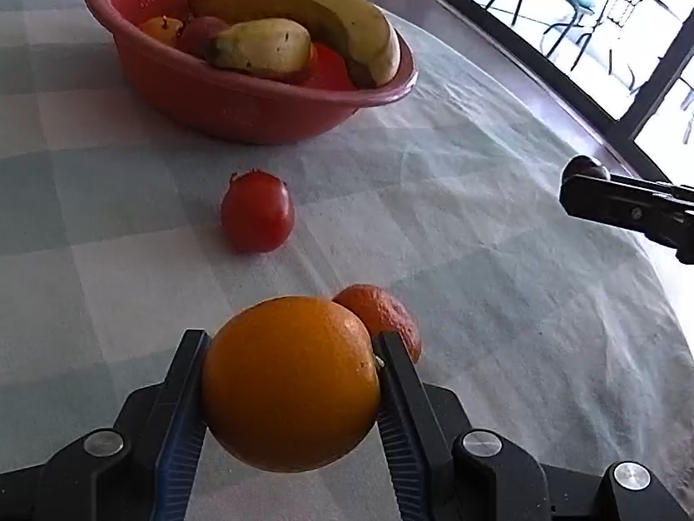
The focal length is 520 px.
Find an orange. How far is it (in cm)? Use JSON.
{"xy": [292, 384], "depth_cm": 9.1}
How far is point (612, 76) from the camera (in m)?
2.698
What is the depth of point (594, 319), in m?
0.267
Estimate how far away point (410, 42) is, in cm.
48.1
